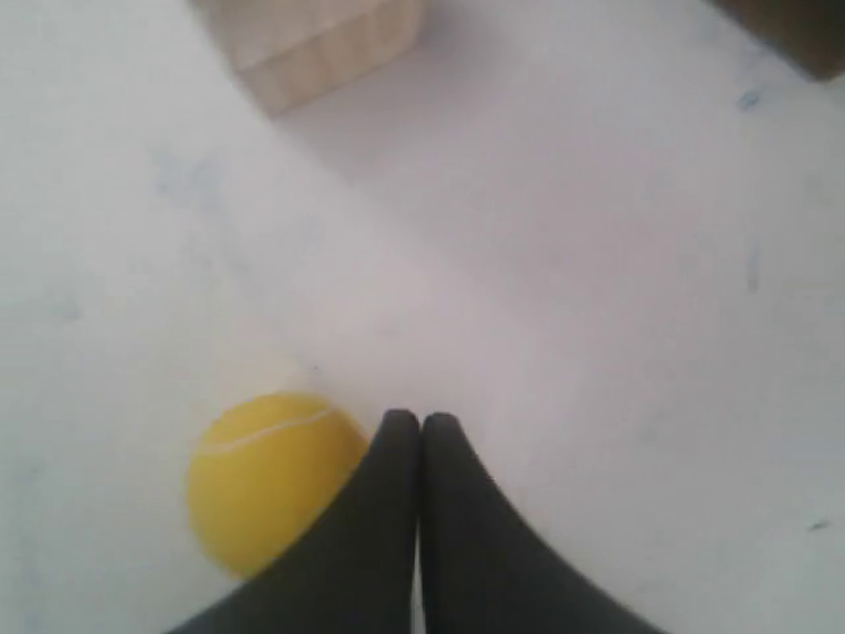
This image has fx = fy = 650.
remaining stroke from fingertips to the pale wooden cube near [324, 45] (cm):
8.8
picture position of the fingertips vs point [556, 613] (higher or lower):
higher
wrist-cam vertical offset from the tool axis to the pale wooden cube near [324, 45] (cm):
7.2 up
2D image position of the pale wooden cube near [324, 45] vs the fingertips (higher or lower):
higher
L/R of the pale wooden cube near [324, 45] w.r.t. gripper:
left
